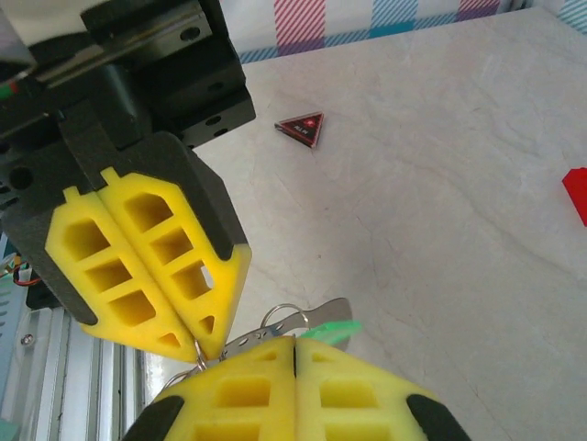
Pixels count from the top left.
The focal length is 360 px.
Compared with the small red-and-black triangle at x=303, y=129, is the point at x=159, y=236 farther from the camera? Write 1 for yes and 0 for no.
0
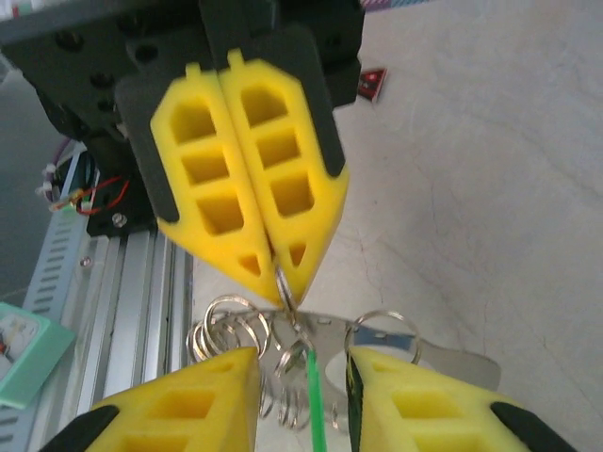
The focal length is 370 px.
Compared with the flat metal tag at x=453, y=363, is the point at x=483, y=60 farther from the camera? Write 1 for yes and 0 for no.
1
